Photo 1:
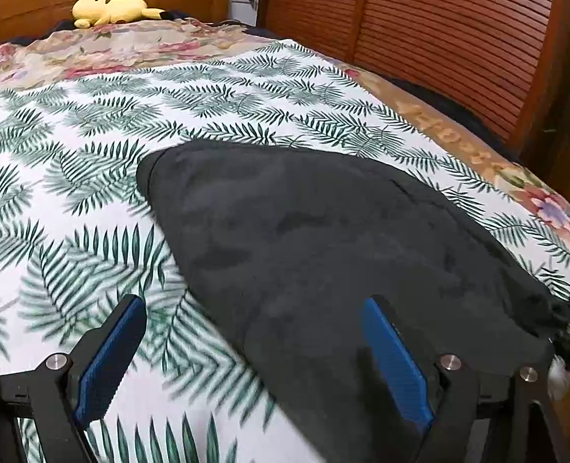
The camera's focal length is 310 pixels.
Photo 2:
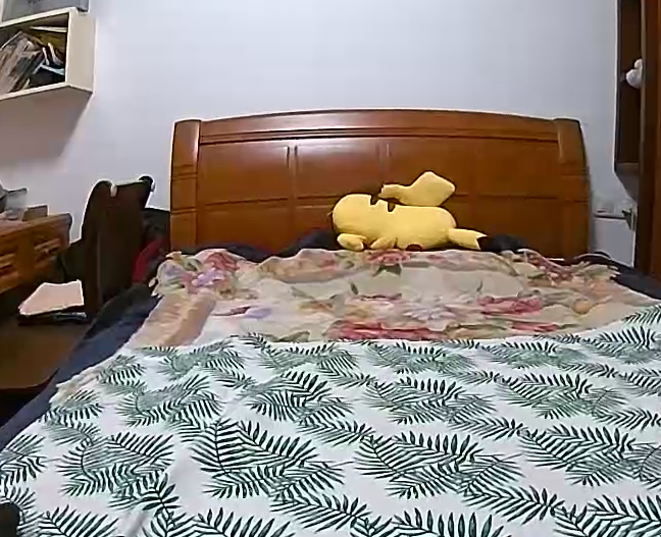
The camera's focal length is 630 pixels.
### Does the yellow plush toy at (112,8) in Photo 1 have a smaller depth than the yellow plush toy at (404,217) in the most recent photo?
Yes.

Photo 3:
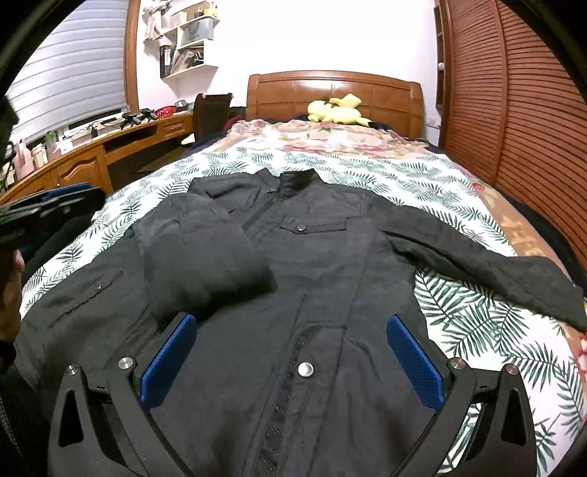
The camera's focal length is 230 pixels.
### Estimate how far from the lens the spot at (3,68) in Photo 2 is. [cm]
193.7

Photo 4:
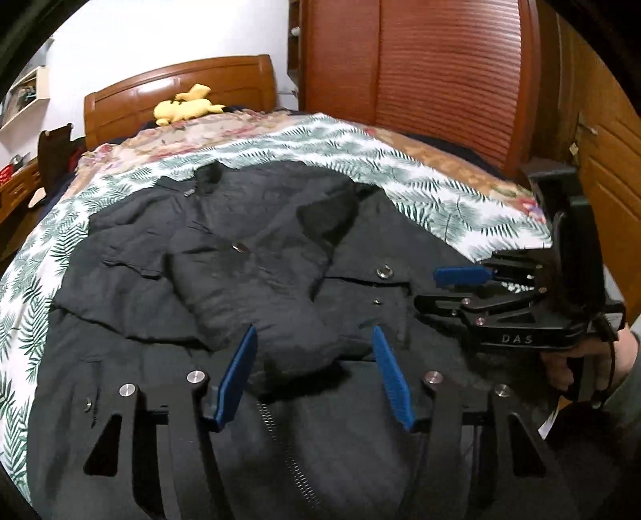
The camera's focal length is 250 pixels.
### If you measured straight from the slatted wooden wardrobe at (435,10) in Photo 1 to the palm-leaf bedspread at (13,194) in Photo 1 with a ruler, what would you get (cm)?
106.7

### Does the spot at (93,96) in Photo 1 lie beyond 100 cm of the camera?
No.

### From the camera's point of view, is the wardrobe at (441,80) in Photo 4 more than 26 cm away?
Yes.

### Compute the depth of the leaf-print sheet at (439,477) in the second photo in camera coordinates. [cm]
64.9

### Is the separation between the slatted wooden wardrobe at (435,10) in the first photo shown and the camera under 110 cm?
Yes.

